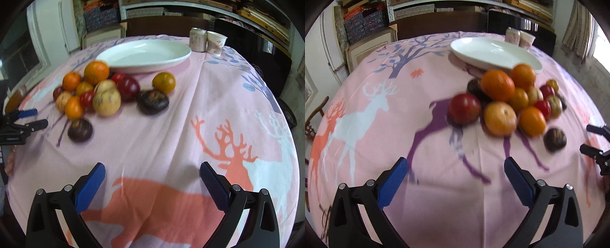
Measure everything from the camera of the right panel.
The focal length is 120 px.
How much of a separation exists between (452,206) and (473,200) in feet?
0.070

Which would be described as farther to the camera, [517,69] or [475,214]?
[517,69]

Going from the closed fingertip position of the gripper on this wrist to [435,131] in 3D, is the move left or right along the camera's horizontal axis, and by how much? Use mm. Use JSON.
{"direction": "left", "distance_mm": 24}

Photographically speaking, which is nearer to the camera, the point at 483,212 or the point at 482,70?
the point at 483,212

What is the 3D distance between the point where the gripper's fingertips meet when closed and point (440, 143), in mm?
23

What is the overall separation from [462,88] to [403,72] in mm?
151

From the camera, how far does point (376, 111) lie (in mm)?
162

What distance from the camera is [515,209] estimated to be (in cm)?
8.9

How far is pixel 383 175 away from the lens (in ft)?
0.240

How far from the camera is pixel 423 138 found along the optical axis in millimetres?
140

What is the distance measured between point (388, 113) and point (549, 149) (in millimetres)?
249

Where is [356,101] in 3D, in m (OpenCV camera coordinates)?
(-0.204, -0.049, 0.172)

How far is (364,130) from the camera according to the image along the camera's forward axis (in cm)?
14.0

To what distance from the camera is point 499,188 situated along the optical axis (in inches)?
4.16

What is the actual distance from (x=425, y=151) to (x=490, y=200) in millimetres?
90

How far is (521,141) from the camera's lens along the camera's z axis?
0.139m

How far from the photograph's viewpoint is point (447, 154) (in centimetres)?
13.0

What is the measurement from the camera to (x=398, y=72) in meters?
0.236

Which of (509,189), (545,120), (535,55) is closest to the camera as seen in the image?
(509,189)

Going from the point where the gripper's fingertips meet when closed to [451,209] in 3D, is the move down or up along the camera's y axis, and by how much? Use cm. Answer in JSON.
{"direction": "down", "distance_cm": 4.7}

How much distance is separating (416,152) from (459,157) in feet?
0.164

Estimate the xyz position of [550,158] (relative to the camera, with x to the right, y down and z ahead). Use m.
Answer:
(0.132, 0.046, 0.120)

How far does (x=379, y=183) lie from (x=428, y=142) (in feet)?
0.263

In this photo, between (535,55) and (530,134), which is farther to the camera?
(535,55)

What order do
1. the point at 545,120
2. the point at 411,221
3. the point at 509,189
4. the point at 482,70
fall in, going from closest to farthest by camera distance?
the point at 411,221 → the point at 509,189 → the point at 545,120 → the point at 482,70

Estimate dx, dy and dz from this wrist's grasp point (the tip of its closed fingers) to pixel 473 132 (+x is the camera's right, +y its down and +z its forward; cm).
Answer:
(2.2, -2.6, 1.6)

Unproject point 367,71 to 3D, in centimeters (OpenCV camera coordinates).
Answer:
(-26.1, -16.0, 24.9)
